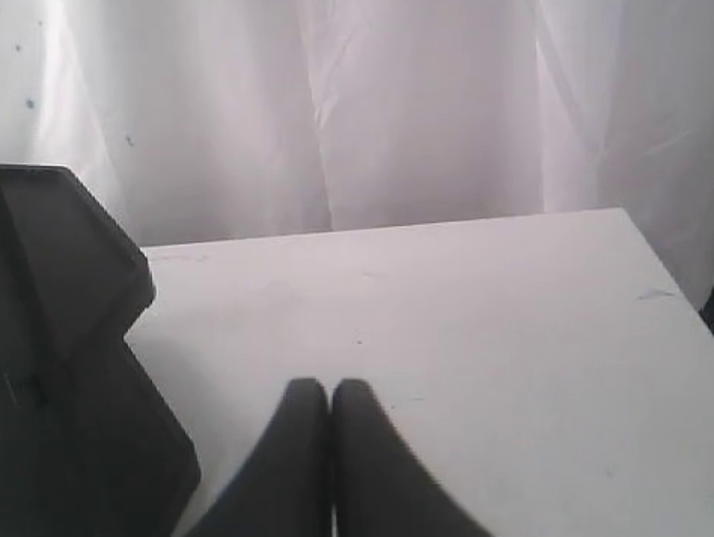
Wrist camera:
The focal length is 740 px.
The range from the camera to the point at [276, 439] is 0.095 metres.
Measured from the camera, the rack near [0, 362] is 0.359 metres away.
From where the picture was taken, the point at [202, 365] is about 0.628 metres away.
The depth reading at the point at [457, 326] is 0.645 metres.
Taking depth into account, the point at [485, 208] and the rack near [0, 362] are 0.566 metres apart.
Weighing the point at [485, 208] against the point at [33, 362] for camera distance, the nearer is the point at [33, 362].
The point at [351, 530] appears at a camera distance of 0.076 metres.
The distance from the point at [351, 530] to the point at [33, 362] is 0.324 metres.
